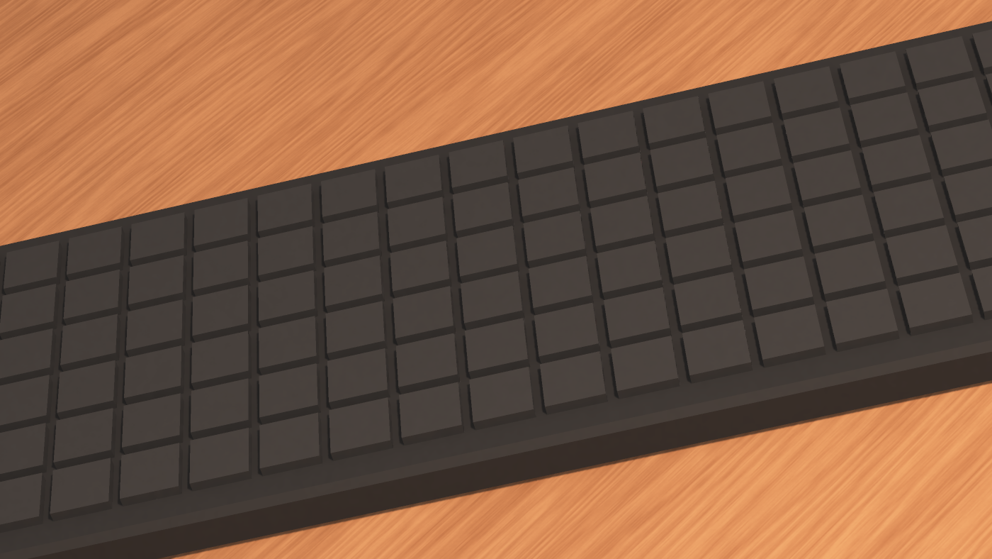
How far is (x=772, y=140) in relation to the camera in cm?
77.8

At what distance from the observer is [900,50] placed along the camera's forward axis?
79.8 cm

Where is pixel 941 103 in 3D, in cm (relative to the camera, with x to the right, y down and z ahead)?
(12.2, -4.8, 77.3)

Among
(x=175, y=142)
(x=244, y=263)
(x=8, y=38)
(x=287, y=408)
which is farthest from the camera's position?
(x=8, y=38)

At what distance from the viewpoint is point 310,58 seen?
0.885 meters

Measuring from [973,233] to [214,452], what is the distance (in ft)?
0.678

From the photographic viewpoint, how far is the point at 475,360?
0.740 meters

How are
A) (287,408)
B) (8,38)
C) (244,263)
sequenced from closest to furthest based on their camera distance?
(287,408)
(244,263)
(8,38)

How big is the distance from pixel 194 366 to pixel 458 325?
0.073m

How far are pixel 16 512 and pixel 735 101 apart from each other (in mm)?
230

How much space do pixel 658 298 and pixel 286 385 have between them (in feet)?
0.334

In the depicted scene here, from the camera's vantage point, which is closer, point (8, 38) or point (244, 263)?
point (244, 263)

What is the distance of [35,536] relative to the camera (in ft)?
2.410

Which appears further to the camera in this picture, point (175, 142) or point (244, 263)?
point (175, 142)

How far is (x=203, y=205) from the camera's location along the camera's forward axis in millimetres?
820

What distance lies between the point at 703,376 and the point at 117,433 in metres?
0.160

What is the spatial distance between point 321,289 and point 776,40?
6.36 inches

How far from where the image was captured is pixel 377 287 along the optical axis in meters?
0.771

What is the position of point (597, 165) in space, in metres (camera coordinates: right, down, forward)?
(0.028, -0.032, 0.787)

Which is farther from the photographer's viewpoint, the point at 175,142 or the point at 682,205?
the point at 175,142

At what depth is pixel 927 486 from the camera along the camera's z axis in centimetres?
69.5

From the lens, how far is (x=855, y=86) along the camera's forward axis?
0.787m

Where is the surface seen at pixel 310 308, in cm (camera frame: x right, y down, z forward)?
(-5.1, 0.8, 77.1)
